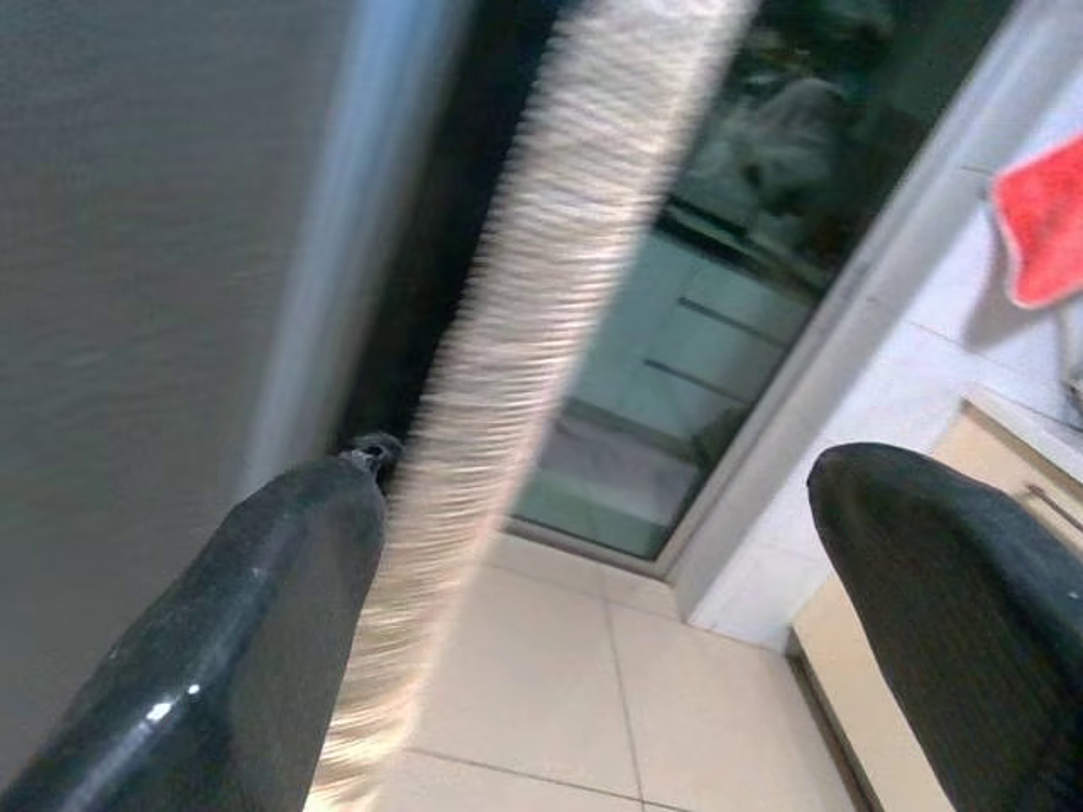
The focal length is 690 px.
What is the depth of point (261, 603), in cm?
6.3
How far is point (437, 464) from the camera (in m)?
0.11
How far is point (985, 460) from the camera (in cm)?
107.6
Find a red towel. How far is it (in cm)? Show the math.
Pixel: (1039, 193)
Edges: (1038, 158), (1038, 307)
Span in pixels = 307 − 158 = 149 px
Real span ≈ 20.9 cm
Depth = focal length × real span ÷ span in pixels = 690 × 20.9 ÷ 149 = 96.8 cm
